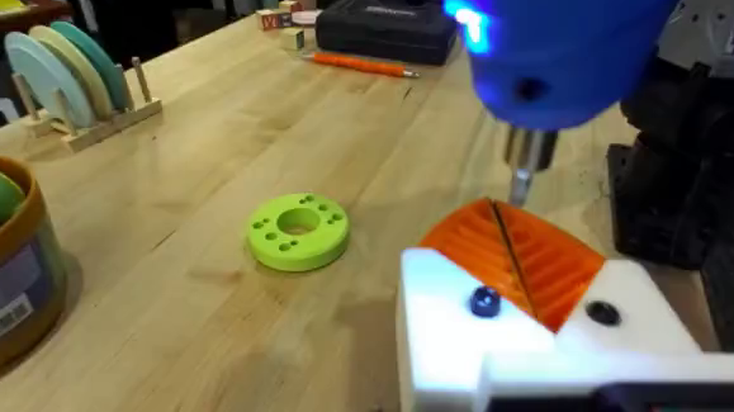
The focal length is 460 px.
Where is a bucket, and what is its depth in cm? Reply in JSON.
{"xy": [12, 274], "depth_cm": 27.8}
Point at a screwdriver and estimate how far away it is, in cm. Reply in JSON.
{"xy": [550, 32], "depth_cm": 8.1}
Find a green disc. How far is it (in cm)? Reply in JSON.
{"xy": [298, 231], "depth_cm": 41.6}
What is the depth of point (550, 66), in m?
0.085
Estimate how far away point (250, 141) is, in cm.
55.0
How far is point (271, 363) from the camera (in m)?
0.313
